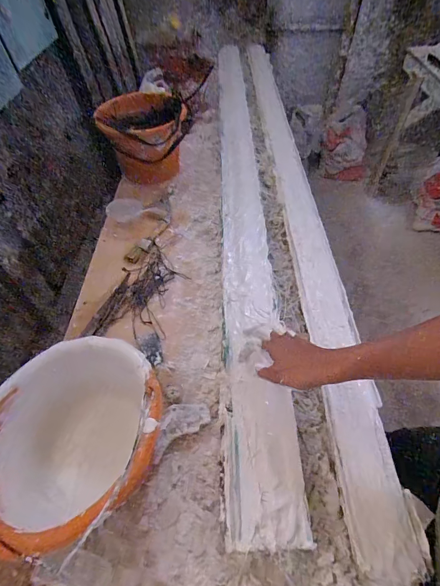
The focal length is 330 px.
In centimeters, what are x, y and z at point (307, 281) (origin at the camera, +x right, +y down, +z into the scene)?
(19.2, -2.6, 72.3)

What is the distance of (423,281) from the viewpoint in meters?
2.043

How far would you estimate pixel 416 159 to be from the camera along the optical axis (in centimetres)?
240.8

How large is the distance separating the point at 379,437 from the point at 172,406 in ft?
1.145

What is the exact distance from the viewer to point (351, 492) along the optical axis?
474mm

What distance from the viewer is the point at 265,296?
2.253 ft

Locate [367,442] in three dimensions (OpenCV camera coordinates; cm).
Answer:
(23.5, 23.9, 52.4)

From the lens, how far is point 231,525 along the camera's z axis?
0.444 m

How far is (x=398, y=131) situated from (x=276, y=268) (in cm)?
217.3

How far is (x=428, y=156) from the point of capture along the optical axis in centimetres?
237.7

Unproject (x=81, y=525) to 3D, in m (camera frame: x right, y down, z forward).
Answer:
(-0.153, 0.257, 0.362)

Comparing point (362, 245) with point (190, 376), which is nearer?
point (190, 376)

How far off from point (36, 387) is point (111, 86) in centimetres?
193.9

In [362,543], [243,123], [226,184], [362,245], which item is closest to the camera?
[362,543]

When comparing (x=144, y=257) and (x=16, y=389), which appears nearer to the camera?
(x=16, y=389)

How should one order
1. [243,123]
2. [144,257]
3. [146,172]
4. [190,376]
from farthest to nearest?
[243,123] > [146,172] > [144,257] > [190,376]

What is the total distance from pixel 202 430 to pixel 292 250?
46.8 centimetres

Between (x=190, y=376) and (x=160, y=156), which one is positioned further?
(x=160, y=156)

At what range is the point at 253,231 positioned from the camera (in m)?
0.836

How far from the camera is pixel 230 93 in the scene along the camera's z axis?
1.550m

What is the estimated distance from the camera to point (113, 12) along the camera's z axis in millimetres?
1904

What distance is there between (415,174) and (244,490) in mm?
2675

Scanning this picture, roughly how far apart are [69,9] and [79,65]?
249 mm
